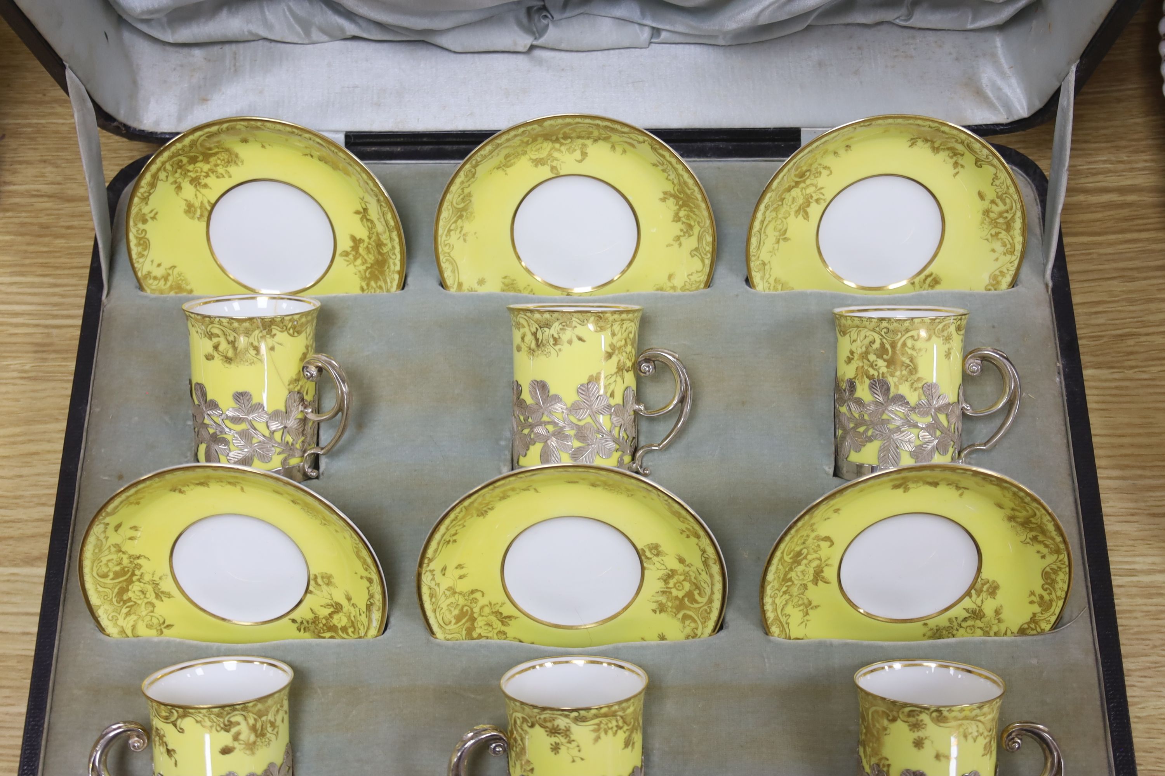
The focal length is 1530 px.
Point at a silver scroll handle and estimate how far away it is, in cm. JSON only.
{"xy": [676, 399], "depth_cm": 54.1}
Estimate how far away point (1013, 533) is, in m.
0.534
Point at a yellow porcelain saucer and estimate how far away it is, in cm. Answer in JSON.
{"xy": [228, 561], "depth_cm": 54.5}
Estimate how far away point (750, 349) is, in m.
0.574
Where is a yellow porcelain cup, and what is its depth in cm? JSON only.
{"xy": [261, 383], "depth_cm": 53.3}
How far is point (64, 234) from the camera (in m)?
0.634
